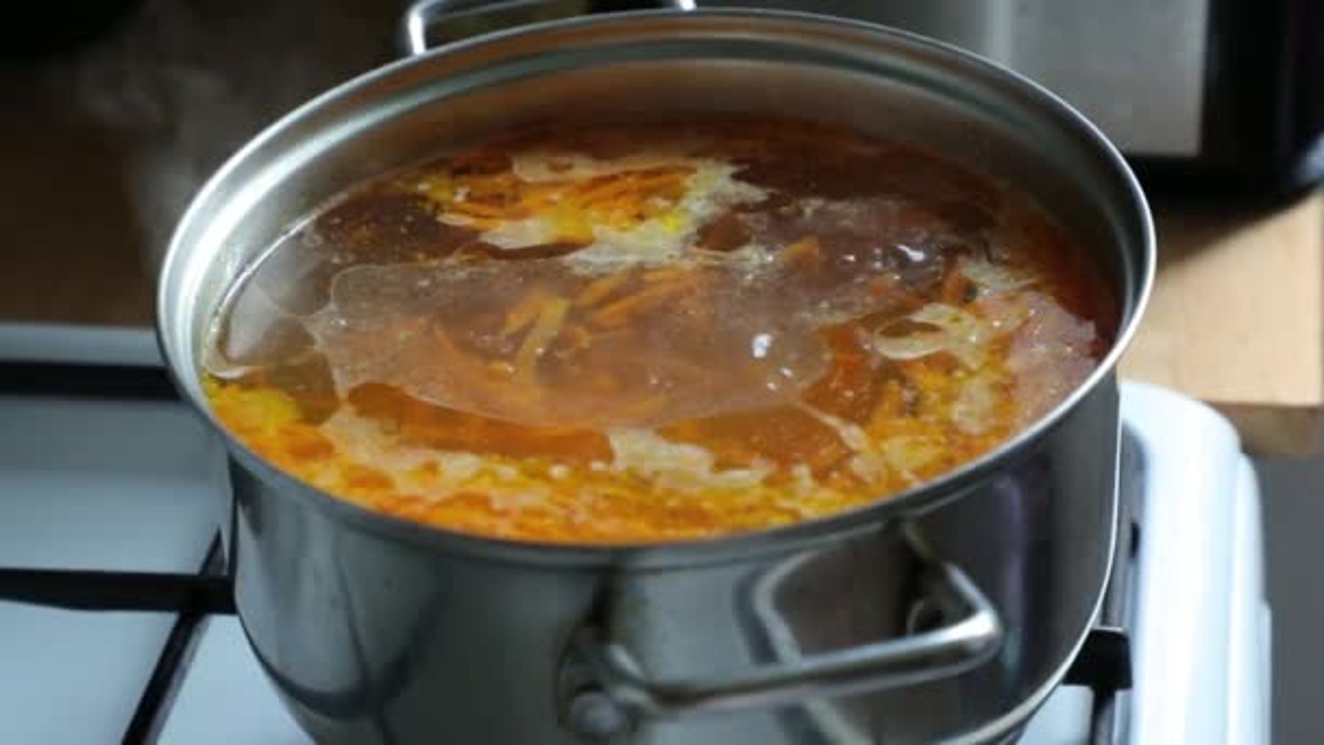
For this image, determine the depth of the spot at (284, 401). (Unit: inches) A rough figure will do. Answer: About 32 in.
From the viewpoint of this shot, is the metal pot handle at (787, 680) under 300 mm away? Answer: Nope.
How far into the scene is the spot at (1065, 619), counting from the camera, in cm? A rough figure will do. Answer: About 75 cm.
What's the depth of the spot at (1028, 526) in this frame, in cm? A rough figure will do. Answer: About 72 cm.
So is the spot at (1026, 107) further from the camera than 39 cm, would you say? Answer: Yep.
